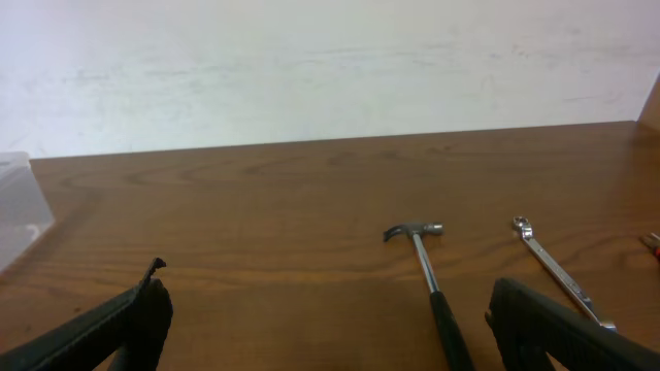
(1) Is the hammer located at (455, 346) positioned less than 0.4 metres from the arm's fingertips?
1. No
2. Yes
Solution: 2
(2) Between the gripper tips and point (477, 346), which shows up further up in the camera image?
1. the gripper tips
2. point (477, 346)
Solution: 1
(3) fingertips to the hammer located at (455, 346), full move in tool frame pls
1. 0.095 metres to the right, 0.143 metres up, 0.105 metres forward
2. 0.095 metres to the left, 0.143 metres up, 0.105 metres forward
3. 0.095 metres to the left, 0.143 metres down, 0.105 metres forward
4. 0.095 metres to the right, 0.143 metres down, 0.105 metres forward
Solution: 4
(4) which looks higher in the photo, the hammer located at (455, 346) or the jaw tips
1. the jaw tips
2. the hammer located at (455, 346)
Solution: 1
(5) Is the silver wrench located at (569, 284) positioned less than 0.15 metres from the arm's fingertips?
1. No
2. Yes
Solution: 1
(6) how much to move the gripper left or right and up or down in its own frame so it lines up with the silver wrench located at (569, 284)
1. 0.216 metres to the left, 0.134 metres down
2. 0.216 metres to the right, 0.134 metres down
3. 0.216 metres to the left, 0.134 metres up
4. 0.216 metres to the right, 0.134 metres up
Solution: 2
